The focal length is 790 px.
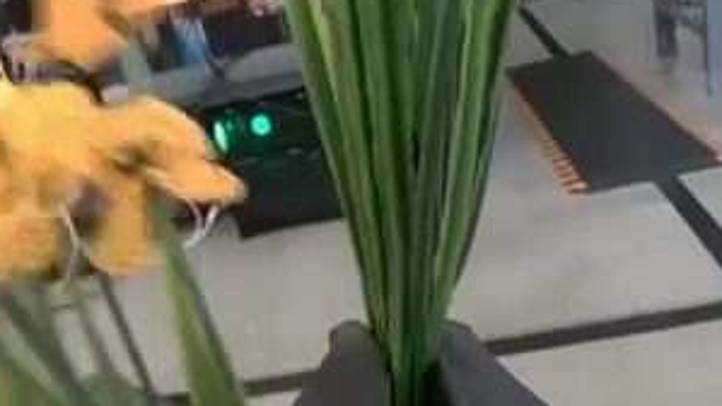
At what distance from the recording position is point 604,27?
3897 millimetres

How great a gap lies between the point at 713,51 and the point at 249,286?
1.92 m

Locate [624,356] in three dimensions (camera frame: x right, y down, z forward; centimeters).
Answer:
(56.6, 33.2, 168.9)

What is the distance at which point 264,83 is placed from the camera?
8.416 feet

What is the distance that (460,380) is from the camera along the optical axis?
0.09m

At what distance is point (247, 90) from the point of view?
99.60 inches

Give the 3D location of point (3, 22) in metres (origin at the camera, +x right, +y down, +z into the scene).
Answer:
(-1.211, -0.608, 2.601)

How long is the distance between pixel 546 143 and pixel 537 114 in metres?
0.32

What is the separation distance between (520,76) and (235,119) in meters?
1.59

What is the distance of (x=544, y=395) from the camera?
1.63m

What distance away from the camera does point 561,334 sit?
1.81 metres

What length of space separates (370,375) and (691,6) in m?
3.38

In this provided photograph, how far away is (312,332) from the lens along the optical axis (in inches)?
78.87

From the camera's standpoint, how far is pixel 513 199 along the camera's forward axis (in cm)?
248.5

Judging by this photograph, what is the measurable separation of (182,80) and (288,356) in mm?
1209

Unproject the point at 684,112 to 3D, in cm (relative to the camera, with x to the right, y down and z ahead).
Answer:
(113.8, -31.7, 279.6)

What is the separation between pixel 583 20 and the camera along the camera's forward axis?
412.6 cm
